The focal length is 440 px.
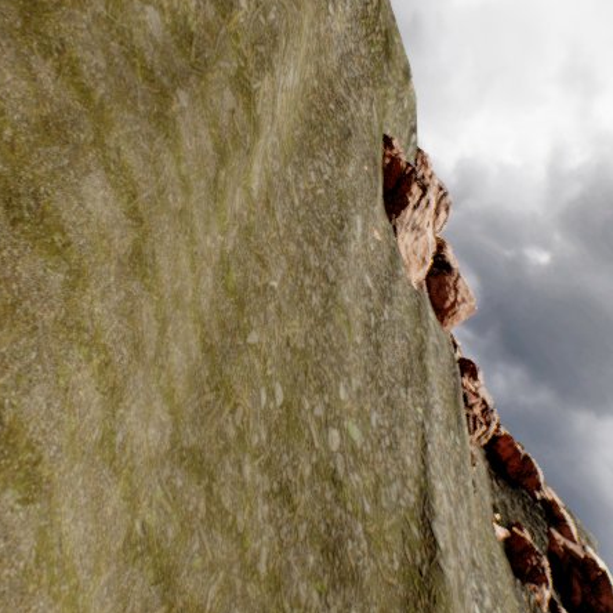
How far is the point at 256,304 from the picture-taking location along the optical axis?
72.5 feet

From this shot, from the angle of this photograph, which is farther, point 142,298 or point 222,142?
point 222,142

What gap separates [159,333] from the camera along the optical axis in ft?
46.1

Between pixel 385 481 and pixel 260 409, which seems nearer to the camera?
pixel 260 409

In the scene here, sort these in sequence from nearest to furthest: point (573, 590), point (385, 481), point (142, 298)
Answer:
1. point (142, 298)
2. point (385, 481)
3. point (573, 590)

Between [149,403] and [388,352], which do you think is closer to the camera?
[149,403]

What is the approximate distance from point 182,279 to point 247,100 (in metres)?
9.63

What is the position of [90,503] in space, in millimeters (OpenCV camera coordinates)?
(-5155, 4594, 10843)

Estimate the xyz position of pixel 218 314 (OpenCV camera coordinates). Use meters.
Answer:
(-3.83, 0.24, 19.11)

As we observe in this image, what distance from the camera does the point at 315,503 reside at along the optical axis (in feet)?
77.7

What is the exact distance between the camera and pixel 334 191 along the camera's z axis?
33.7m

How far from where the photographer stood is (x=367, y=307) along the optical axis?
37.1 metres

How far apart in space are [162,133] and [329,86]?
2891 centimetres

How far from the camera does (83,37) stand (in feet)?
37.0

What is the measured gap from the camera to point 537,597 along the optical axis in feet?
176

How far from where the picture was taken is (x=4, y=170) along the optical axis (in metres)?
8.75

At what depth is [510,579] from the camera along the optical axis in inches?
2053

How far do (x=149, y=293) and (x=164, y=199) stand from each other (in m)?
3.19

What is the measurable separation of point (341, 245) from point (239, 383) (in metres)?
16.2

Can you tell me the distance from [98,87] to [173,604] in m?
15.6

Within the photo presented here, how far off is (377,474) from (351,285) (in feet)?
42.2

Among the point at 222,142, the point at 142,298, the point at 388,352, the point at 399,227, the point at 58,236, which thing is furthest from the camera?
the point at 399,227

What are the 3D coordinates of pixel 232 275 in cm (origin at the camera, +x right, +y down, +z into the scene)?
(-349, -154, 2044)
